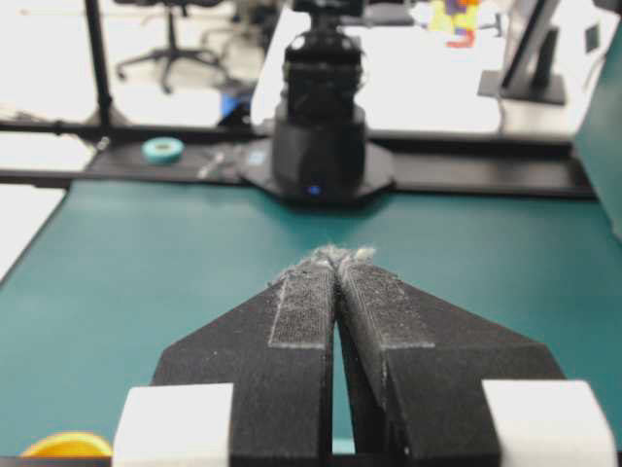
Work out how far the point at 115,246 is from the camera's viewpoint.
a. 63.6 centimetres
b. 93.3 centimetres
a
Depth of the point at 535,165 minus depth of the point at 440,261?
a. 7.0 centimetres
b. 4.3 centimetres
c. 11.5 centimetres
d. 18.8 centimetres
d
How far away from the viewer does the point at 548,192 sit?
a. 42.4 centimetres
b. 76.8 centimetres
b
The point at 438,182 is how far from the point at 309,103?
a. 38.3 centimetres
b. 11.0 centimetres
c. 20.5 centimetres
c
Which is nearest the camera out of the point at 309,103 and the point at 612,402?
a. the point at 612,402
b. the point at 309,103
a
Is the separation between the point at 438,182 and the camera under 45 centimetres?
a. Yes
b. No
b
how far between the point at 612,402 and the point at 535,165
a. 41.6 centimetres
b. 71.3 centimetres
a
